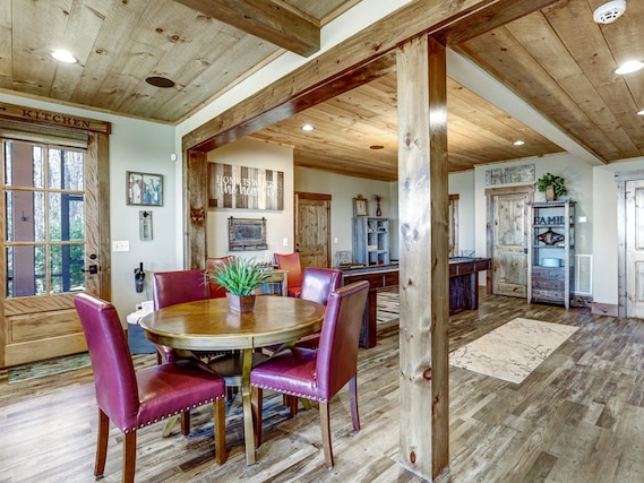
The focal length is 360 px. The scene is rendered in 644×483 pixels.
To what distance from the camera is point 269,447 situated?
83.6 inches

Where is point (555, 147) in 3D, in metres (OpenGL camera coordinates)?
(3.72, 1.50, -5.50)

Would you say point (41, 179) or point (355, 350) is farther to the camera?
point (41, 179)

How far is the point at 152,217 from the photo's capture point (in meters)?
4.33

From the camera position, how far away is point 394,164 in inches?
265

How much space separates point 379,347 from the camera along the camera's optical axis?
3905mm

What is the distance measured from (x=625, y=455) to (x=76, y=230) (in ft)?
16.2

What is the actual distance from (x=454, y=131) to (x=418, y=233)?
11.2ft

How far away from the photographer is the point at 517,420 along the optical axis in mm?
2363

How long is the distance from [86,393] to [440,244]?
3011 mm

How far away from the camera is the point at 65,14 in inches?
89.8

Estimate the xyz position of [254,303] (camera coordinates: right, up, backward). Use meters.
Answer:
(-0.47, -0.43, -2.49)

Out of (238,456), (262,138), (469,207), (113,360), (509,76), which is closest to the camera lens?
(113,360)

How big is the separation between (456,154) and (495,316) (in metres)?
2.74

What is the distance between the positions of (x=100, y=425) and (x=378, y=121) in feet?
12.3

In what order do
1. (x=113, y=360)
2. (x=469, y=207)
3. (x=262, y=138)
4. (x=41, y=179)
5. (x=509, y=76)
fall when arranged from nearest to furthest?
(x=113, y=360), (x=509, y=76), (x=41, y=179), (x=262, y=138), (x=469, y=207)

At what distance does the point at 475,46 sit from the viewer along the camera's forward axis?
7.28 feet

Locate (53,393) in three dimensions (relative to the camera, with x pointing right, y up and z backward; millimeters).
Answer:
(-2152, -1220, -2958)

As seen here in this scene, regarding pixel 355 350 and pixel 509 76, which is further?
pixel 509 76

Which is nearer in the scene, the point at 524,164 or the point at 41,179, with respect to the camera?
the point at 41,179

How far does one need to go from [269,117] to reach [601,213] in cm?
550

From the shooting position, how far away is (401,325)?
1835mm

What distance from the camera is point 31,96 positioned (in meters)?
3.61
